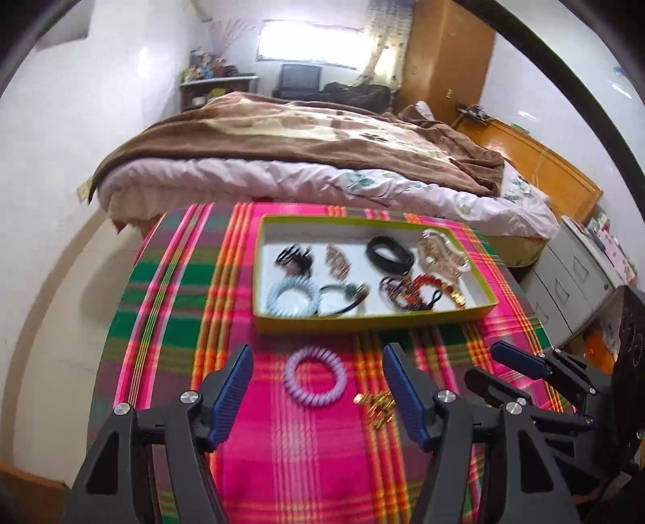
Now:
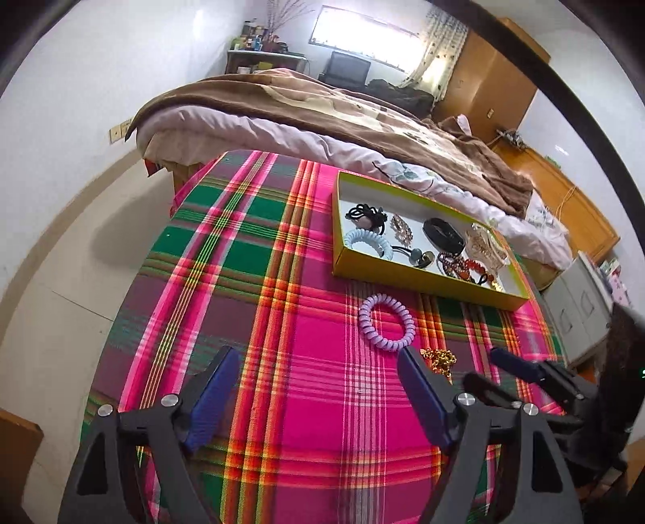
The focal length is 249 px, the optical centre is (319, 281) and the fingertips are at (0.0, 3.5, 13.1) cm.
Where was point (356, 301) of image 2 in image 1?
[283, 358]
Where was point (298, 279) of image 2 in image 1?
[225, 346]
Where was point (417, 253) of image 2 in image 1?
[351, 289]
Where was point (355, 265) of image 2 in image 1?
[276, 325]
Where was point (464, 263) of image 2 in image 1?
[412, 284]
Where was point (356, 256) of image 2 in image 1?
[269, 319]
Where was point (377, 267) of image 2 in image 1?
[296, 324]
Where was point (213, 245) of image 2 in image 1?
[152, 324]
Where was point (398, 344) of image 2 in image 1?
[326, 397]
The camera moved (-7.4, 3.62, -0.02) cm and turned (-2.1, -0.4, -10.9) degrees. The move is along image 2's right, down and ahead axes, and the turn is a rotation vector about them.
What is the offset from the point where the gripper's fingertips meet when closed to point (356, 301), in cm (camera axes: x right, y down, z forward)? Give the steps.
In image 1: (283, 358)
Lens distortion: small
With the camera's turn undone = (283, 358) rotated by (2.1, 0.4, 10.9) degrees = (272, 340)
Parallax in x = 272 - 356 = -84 px
Pixels from centre = 272 - 319 = -47 px
Depth = (focal length * move right - pixels from centre * move ahead) / parallax = (249 * (-7.4) - (-47) * (-0.02)) / (-84) = (-1842.6 - 0.94) / (-84) = -1843.54 / (-84) = 21.9 cm
Right of the camera = (x - centre x) * depth / focal length = (356 - 319) * 21.9 / 249 = 3.3 cm
Down from the camera = (y - centre y) * depth / focal length = (301 - 281) * 21.9 / 249 = 1.8 cm
From the fingertips = (right, down, depth) - fingertips = (3.3, 1.8, 21.9) - (0.0, 3.5, 13.1) = (3.3, -1.7, 8.8) cm
If I closed now, would that point be between the fingertips? no
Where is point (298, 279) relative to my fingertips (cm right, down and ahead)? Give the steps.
In image 1: (225, 346)
Lens distortion: too large to triangulate
Estimated depth ~ 21.0 cm
Right of the camera = (x - centre x) * depth / focal length = (298 - 319) * 21.0 / 249 = -1.8 cm
Down from the camera = (y - centre y) * depth / focal length = (279 - 281) * 21.0 / 249 = -0.2 cm
From the fingertips = (right, down, depth) - fingertips = (-1.8, -0.2, 21.0) - (0.0, 3.5, 13.1) = (-1.8, -3.7, 7.9) cm
If I closed now, would that point be between the fingertips? no
